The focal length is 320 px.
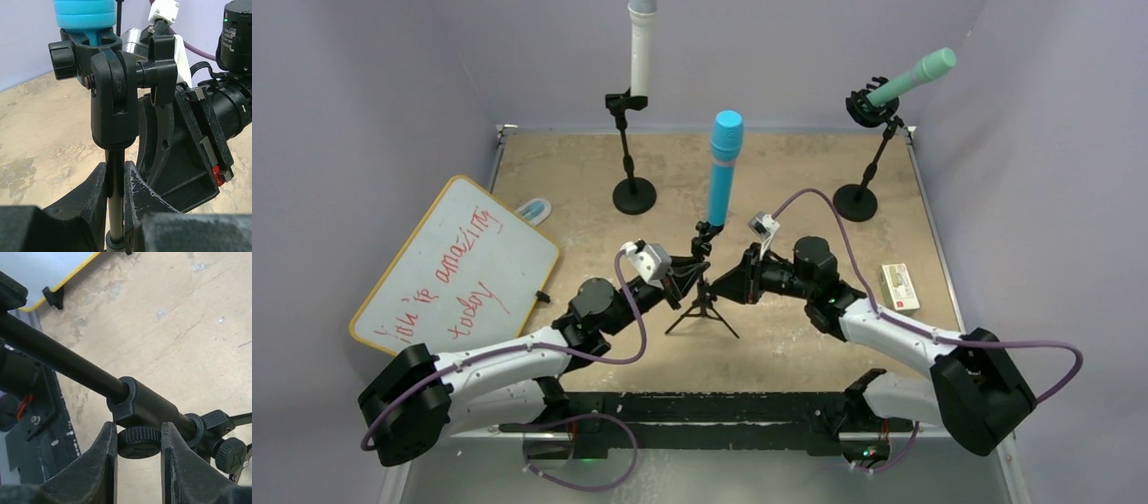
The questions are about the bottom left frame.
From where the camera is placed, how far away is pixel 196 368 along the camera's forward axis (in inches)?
12.90

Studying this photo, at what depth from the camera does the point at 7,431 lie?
1.674 feet

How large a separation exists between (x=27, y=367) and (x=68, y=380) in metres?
0.068

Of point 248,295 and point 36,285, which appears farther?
point 36,285

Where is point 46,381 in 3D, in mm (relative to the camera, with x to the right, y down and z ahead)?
(-117, 6, 481)

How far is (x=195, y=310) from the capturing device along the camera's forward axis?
0.358m

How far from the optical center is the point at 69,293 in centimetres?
55.6

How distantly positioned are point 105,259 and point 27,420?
276 mm

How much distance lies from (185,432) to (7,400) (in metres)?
0.423

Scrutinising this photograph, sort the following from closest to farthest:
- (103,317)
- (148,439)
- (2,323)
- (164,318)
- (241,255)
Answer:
(2,323) → (148,439) → (241,255) → (164,318) → (103,317)

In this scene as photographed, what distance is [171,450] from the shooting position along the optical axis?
0.338ft

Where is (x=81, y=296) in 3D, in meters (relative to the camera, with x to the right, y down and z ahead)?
(-0.071, -0.129, 0.527)

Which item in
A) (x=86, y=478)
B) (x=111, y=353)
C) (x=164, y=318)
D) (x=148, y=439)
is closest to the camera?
(x=86, y=478)

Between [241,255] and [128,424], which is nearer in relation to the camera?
[128,424]

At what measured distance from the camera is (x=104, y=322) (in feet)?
1.514

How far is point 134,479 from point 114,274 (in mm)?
306

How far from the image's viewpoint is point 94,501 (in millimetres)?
62

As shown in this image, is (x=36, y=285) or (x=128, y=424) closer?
(x=128, y=424)

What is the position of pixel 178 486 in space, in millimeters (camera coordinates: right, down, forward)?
(13, 27, 76)

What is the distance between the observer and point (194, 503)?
52 mm

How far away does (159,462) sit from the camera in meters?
0.316

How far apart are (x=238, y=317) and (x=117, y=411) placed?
0.715ft

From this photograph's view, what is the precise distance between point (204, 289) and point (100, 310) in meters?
0.172
